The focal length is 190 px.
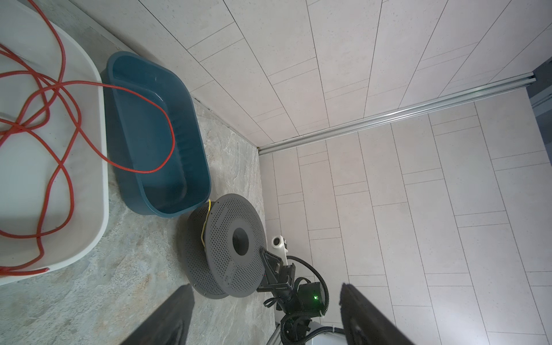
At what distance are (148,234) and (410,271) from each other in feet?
2.749

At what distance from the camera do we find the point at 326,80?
55.4cm

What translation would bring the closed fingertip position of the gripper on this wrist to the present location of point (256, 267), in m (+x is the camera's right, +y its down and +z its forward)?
(-0.022, 0.123, 0.335)

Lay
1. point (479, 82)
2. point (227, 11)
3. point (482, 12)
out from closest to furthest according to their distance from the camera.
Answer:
1. point (227, 11)
2. point (482, 12)
3. point (479, 82)

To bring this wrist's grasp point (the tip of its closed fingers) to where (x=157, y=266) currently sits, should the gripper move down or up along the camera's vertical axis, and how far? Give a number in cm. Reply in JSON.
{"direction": "down", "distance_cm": 8.8}

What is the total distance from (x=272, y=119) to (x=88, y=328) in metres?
0.667

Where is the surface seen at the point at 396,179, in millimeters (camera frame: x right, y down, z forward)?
(503, -16, 743)

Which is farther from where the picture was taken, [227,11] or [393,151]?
[393,151]

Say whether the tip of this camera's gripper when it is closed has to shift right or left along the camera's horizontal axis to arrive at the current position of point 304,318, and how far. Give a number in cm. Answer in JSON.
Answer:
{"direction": "right", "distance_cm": 9.5}

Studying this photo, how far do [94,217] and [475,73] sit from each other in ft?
3.197

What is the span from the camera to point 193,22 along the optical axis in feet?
1.193

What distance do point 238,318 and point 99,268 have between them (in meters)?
0.402

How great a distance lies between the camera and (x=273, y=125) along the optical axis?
2.509ft

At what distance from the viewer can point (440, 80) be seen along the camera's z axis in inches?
23.59

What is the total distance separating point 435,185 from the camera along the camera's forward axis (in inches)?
27.48

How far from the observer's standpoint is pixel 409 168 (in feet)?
2.402

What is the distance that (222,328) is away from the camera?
1.561ft

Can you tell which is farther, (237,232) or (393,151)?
(393,151)

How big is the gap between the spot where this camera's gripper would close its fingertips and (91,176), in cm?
26.2

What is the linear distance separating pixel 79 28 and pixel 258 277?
0.510 m

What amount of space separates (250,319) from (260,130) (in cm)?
63.1

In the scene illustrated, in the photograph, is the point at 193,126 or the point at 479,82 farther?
the point at 479,82

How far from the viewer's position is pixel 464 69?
564 millimetres

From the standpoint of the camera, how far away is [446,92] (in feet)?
2.203

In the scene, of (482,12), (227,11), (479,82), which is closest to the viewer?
(227,11)

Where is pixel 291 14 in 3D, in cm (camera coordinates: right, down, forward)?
(4.7, -30.4, 36.9)

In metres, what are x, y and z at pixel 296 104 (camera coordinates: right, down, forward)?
(0.102, -0.250, 0.653)
